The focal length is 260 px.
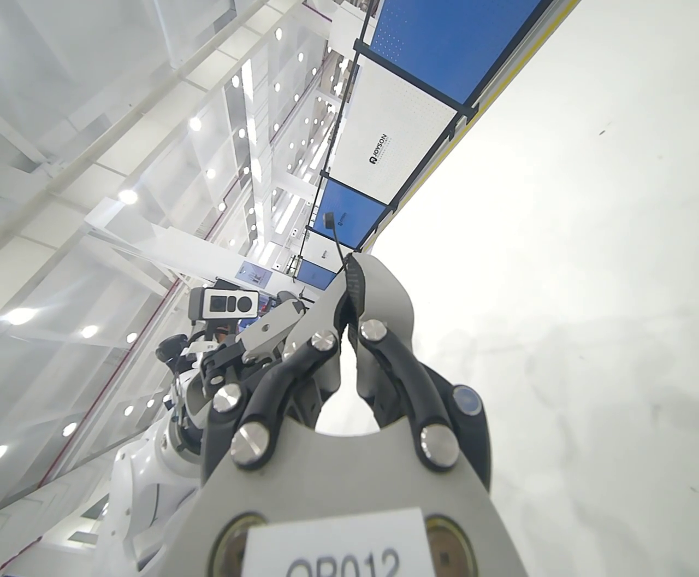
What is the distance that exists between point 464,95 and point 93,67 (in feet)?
14.316

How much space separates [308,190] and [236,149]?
180.3 cm

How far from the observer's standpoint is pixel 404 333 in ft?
0.321

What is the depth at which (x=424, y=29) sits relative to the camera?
68.15 inches

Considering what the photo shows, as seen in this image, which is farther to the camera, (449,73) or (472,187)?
(449,73)

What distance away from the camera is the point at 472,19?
1.626 meters

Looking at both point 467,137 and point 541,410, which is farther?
point 467,137

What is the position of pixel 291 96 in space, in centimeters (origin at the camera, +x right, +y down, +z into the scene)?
(-154.8, -431.3, 589.7)

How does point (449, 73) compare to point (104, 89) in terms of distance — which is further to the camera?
point (104, 89)

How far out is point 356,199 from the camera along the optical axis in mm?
3255

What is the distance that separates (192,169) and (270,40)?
9.819ft

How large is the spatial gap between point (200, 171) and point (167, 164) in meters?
0.771

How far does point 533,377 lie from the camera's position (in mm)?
150

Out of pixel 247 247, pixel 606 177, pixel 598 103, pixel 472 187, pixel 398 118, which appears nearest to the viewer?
pixel 606 177

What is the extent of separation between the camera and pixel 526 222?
20.6 centimetres

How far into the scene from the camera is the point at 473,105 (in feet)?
6.700

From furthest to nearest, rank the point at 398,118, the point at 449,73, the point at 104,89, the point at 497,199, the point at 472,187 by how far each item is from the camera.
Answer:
the point at 104,89 > the point at 398,118 > the point at 449,73 > the point at 472,187 > the point at 497,199

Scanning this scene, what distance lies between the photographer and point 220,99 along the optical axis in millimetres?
4452

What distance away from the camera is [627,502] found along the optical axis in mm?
94

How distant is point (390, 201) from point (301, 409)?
10.673 ft

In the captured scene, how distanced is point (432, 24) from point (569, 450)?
2441 mm

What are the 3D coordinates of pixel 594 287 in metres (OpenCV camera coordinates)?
(0.134, 0.007, 0.139)

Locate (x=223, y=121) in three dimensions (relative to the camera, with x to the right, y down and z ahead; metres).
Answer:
(-2.577, -2.997, 4.744)
